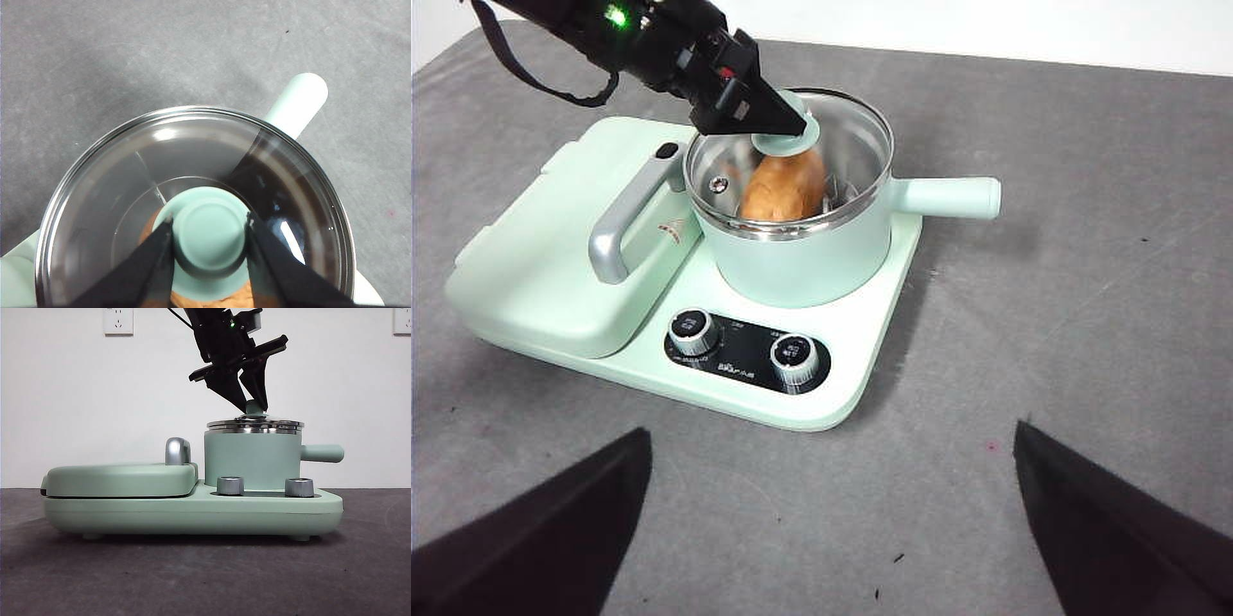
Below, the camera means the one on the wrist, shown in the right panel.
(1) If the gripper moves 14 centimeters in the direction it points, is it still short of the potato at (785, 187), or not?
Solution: Yes
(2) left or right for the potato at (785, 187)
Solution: Pretty sure it's left.
